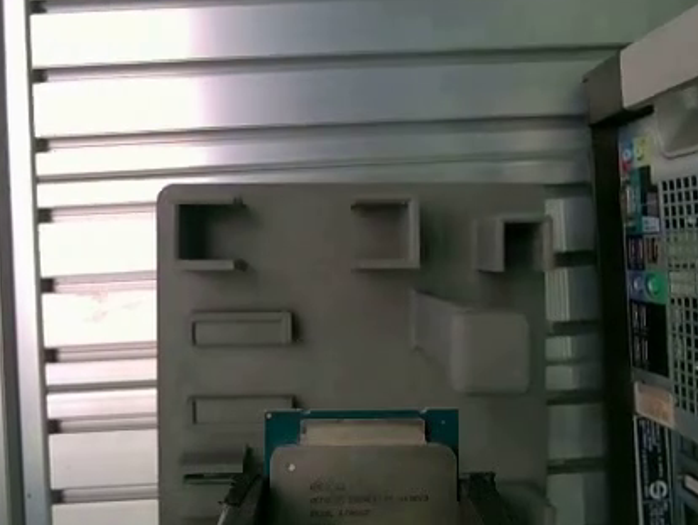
<question>Give me the depth of the spot at (525, 169).</question>
<answer>Approx. 15.3 inches.</answer>
<question>Kindly provide the distance between the spot at (525, 169) and the spot at (427, 194).</question>
<answer>Approx. 2.4 inches.</answer>
<question>In this picture, how far from the camera is the spot at (575, 211)?</question>
<answer>Approx. 15.4 inches.</answer>
<question>Which object has the greater depth, the spot at (697, 146) or the spot at (86, 206)?</question>
<answer>The spot at (86, 206).</answer>
<question>What's the range from the camera to the spot at (589, 262)?</question>
<answer>Approx. 15.5 inches.</answer>
<question>What's the distance to the spot at (123, 19) from the camera position?</question>
<answer>Approx. 14.6 inches.</answer>
<question>What's the camera's distance to the spot at (427, 194)?</question>
<answer>Approx. 15.0 inches.</answer>
